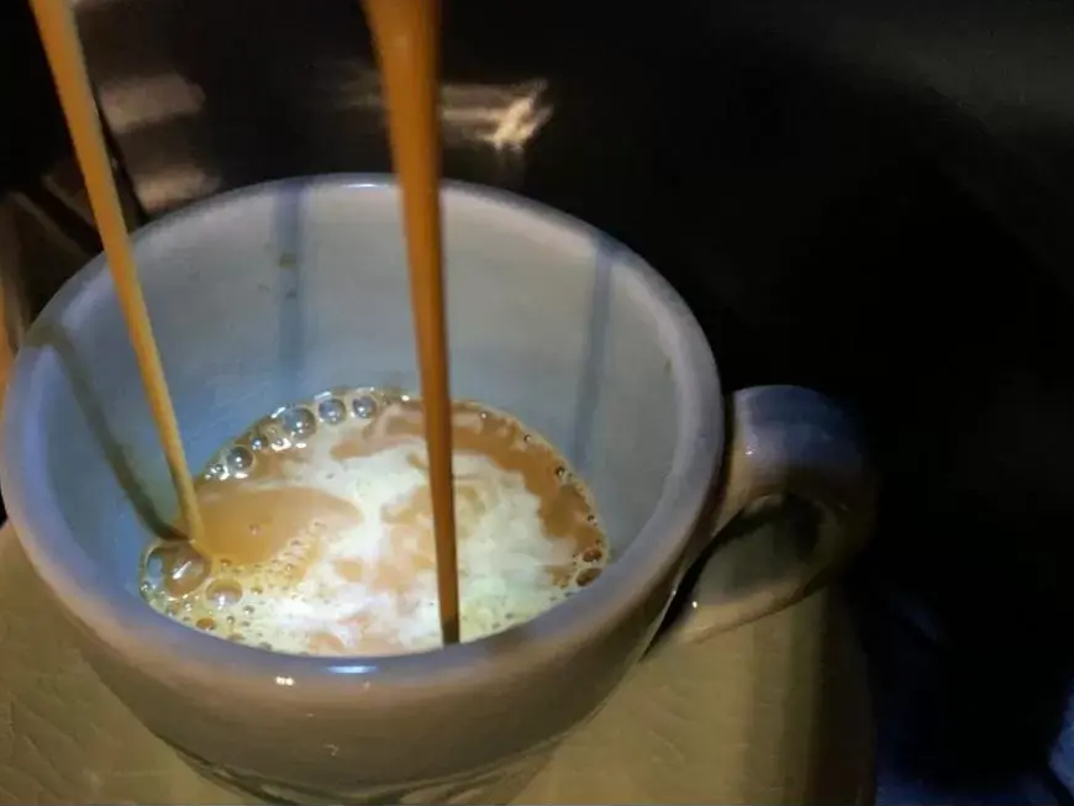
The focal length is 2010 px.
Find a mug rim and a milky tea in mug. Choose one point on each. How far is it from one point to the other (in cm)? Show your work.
Mug rim: pixel (396, 669), depth ≈ 20.2 cm
Milky tea in mug: pixel (375, 531), depth ≈ 25.8 cm
Difference in the image plane ≈ 1.1 cm
Depth difference = 25.8 − 20.2 = 5.6 cm
Distance = √(difference in the image plane² + depth difference²) = √(1.1² + 5.6²) = 5.7 cm
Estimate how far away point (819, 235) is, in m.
0.264
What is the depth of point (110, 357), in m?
0.239
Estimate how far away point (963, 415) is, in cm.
24.9
